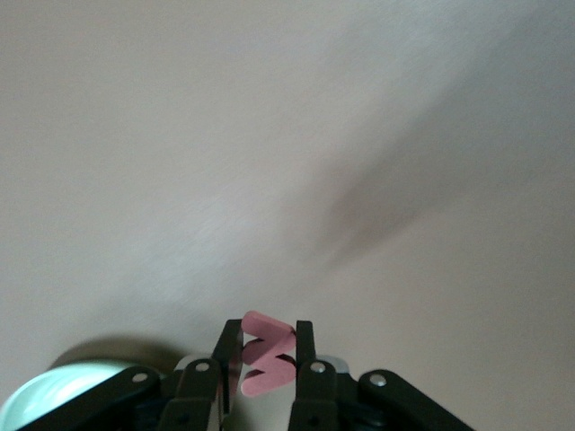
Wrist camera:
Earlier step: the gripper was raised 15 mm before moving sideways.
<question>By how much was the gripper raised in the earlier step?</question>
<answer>15 mm</answer>
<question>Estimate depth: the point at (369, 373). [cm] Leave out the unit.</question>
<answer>11.4</answer>
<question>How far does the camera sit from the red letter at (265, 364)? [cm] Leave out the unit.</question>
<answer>14.3</answer>
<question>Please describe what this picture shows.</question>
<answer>A black two-fingered gripper holds a pink letter-shaped piece above a plain, pale surface, with a pale teal object partly visible at the lower left.</answer>
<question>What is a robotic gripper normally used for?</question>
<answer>It is normally used for grasping, holding and moving objects.</answer>
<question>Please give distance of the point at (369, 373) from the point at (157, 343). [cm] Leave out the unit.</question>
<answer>20.8</answer>
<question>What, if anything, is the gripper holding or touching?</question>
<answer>A pink letter-shaped piece</answer>
